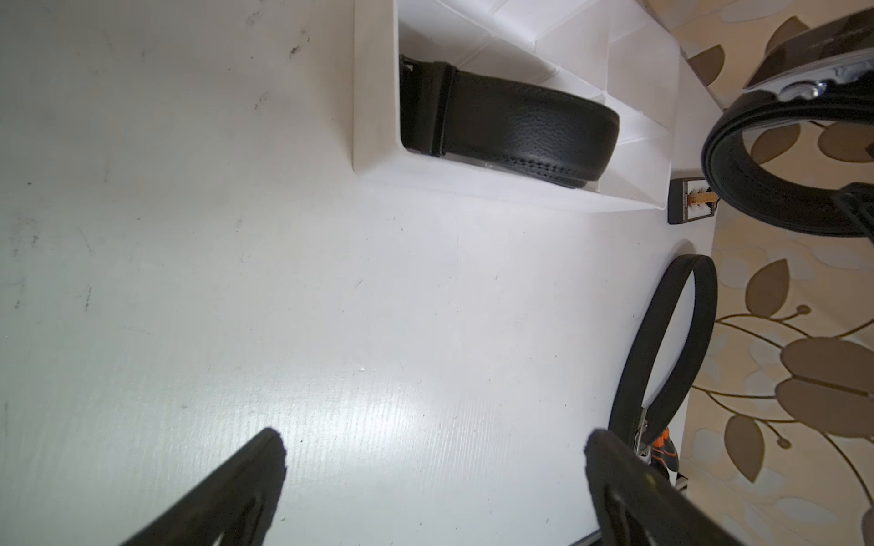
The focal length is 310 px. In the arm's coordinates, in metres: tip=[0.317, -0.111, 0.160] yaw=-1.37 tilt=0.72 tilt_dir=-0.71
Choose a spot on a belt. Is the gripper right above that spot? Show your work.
Belt: pixel (796, 207)
Going straight down, the gripper lands at: (317, 339)
Gap right in the image ~ 0.323 m
Gap up in the image ~ 0.090 m
Image right, in the arm's axes = (cos(yaw), sin(yaw)) = (cos(-1.37), sin(-1.37)) = (0.199, -0.980)
Image up, in the arm's axes = (-sin(yaw), cos(yaw)) = (0.980, 0.199)
Move = gap right * image right + gap up * image up = 0.323 * (0.199, -0.980) + 0.090 * (0.980, 0.199) = (0.152, -0.299) m
Target = tip + move = (0.317, -0.111) + (0.152, -0.299) = (0.469, -0.410) m
Distance to move = sqrt(0.152**2 + (-0.299)**2) = 0.335 m
Lined up (within 0.02 m)? 0.335 >= 0.02, so no
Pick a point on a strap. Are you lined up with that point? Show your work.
Strap: pixel (538, 131)
Going straight down, the gripper lands at: (317, 339)
Gap right in the image ~ 0.086 m
Gap up in the image ~ 0.116 m
Image right, in the arm's axes = (cos(yaw), sin(yaw)) = (cos(-1.37), sin(-1.37)) = (0.199, -0.980)
Image up, in the arm's axes = (-sin(yaw), cos(yaw)) = (0.980, 0.199)
Move = gap right * image right + gap up * image up = 0.086 * (0.199, -0.980) + 0.116 * (0.980, 0.199) = (0.131, -0.061) m
Target = tip + move = (0.317, -0.111) + (0.131, -0.061) = (0.448, -0.172) m
Distance to move = sqrt(0.131**2 + (-0.061)**2) = 0.145 m
Lined up (within 0.02 m)? 0.145 >= 0.02, so no
